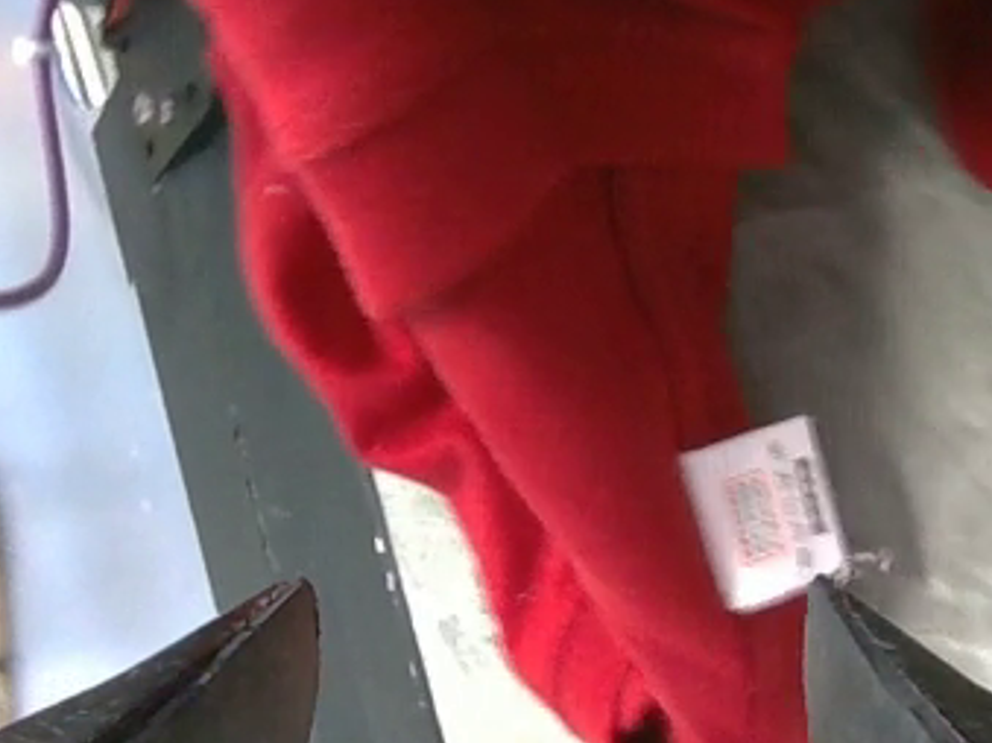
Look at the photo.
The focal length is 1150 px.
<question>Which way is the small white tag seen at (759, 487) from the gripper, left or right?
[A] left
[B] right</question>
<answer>B</answer>
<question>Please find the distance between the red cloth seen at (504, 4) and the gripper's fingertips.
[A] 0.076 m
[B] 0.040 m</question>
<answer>A</answer>
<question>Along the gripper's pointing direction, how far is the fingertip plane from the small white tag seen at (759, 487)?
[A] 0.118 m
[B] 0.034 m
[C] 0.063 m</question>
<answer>B</answer>
